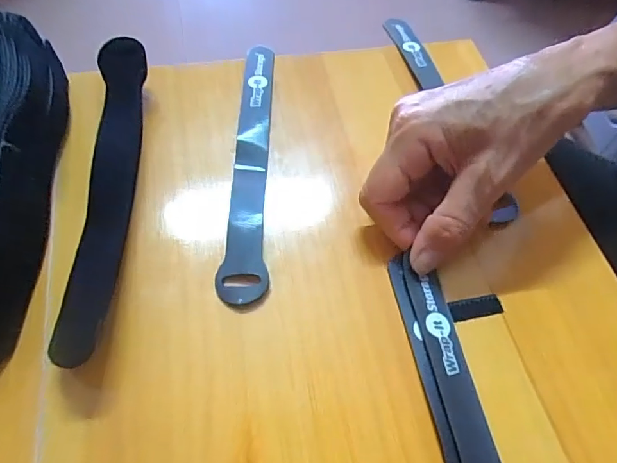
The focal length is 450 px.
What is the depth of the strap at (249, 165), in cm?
27.4
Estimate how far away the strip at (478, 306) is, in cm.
23.5
